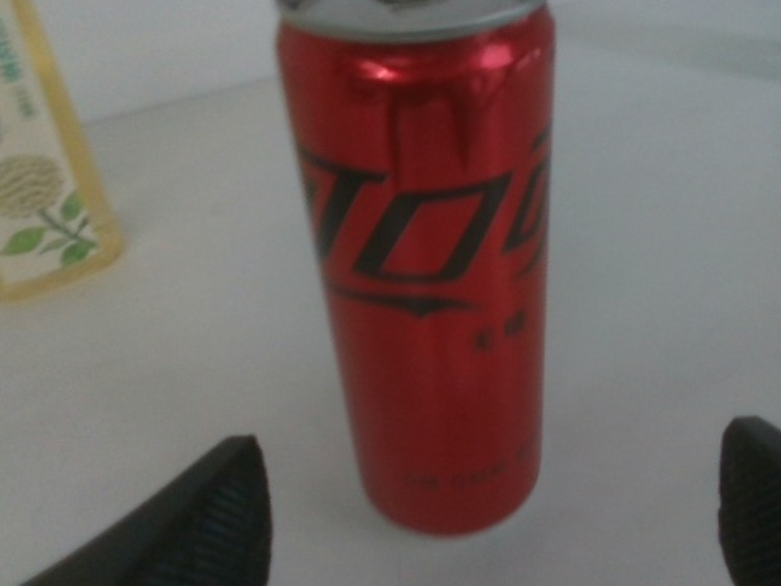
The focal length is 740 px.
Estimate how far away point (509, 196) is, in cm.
15.8
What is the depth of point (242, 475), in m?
0.106
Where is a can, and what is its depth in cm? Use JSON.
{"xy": [417, 256], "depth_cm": 15.4}
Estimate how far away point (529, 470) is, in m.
0.220
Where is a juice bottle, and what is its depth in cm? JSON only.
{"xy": [17, 151], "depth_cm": 28.8}
